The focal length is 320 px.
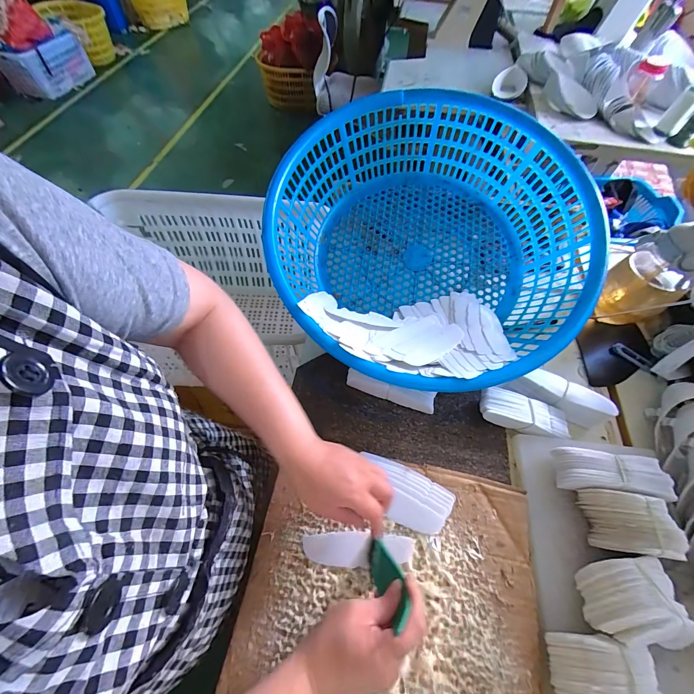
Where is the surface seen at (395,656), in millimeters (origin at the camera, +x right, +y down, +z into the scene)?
(42, 268, 273)

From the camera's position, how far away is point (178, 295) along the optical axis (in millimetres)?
284

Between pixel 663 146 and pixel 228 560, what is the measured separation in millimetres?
1570

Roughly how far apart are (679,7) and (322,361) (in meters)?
1.758

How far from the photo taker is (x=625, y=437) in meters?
0.508

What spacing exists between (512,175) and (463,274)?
21.2 cm

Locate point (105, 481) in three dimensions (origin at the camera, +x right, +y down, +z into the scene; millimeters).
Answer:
(-148, 82, 193)

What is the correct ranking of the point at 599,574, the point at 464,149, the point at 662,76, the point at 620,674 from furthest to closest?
the point at 662,76, the point at 464,149, the point at 599,574, the point at 620,674

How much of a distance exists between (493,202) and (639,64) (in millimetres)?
1003

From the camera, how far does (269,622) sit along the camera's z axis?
1.189 feet

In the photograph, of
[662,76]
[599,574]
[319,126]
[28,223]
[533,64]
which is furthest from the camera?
[533,64]

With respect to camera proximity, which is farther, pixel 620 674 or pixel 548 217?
pixel 548 217

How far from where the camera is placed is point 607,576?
355 millimetres

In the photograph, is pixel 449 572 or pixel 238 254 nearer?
pixel 449 572

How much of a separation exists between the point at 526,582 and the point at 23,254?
561 mm

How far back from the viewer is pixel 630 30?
141.3 cm

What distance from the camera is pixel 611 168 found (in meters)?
1.289

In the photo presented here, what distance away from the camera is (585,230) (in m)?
0.517

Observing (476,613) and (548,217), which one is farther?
(548,217)

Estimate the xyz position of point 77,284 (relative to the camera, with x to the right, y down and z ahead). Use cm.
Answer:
(-17.0, -3.9, 19.9)

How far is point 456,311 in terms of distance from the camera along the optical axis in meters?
0.562

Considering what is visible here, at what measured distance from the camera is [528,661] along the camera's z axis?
1.141ft

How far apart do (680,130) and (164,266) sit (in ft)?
4.903
